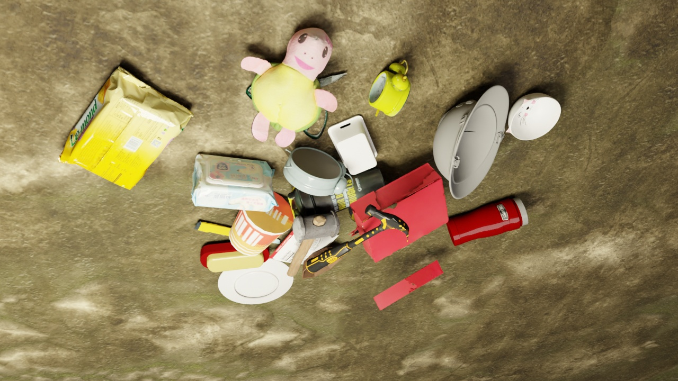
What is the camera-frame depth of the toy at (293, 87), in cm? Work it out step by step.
Edge pixels: (253, 120), (344, 74)
Actual span parallel to the image plane ≈ 19.0 cm
Span in the image = sqrt((344 - 253)^2 + (120 - 74)^2) = 102 px
Focal length ≈ 490 px
Distance from the camera = focal length * actual span / span in the image = 490 * 19.0 / 102 = 91.3 cm
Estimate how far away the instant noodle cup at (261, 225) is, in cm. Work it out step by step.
Edge pixels: (232, 245), (288, 202)
Actual span parallel to the image plane ≈ 16.5 cm
Span in the image = sqrt((288 - 232)^2 + (245 - 202)^2) = 71 px
Distance from the camera = focal length * actual span / span in the image = 490 * 16.5 / 71 = 113.9 cm
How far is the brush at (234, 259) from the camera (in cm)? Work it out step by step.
Edge pixels: (200, 258), (269, 254)
Actual span parallel to the image plane ≈ 17.7 cm
Span in the image = sqrt((269 - 200)^2 + (258 - 254)^2) = 69 px
Distance from the camera = focal length * actual span / span in the image = 490 * 17.7 / 69 = 125.7 cm
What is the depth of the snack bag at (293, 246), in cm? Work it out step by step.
Edge pixels: (269, 257), (337, 235)
Actual span parallel to the image plane ≈ 18.6 cm
Span in the image = sqrt((337 - 269)^2 + (257 - 235)^2) = 71 px
Distance from the camera = focal length * actual span / span in the image = 490 * 18.6 / 71 = 128.4 cm
